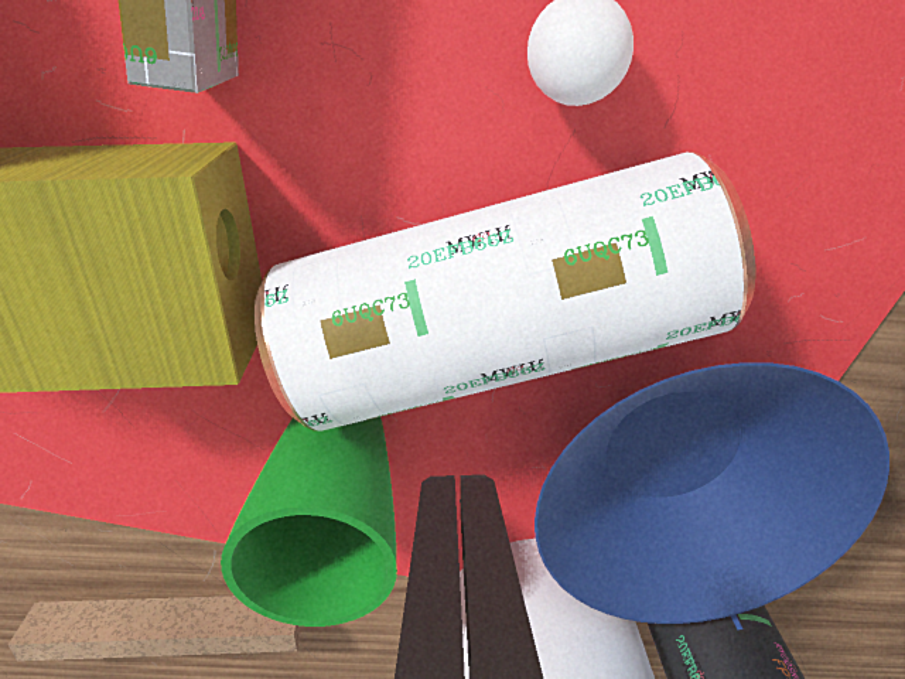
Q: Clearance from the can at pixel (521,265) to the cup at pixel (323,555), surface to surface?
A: approximately 0.5 centimetres
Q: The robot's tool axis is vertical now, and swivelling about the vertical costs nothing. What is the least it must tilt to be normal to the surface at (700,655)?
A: approximately 90 degrees
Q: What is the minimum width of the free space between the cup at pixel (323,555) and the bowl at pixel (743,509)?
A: approximately 4.9 centimetres
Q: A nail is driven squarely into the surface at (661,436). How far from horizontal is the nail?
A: approximately 90 degrees
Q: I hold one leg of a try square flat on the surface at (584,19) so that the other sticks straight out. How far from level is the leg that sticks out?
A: approximately 54 degrees
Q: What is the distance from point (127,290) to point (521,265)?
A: approximately 10.5 centimetres
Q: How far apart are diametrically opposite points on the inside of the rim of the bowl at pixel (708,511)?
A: approximately 12.1 centimetres
